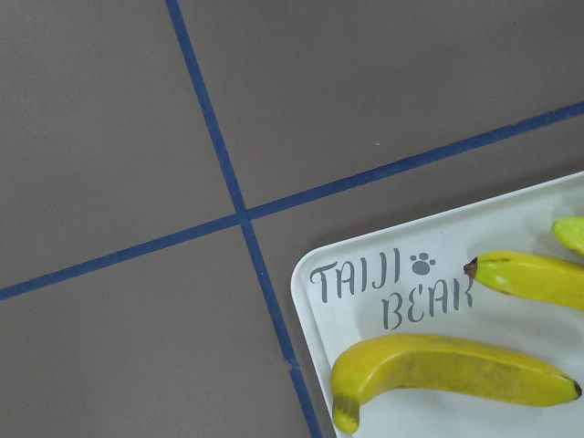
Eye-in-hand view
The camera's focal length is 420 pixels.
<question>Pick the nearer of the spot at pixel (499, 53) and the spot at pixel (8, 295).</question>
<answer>The spot at pixel (499, 53)</answer>
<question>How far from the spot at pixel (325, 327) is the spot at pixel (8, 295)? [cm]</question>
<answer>29.5 cm</answer>
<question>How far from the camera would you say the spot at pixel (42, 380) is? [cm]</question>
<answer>39.5 cm</answer>
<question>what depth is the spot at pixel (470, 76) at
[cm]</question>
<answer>34.4 cm</answer>
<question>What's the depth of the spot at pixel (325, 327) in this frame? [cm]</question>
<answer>36.5 cm</answer>
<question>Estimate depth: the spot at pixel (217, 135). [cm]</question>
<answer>36.7 cm</answer>
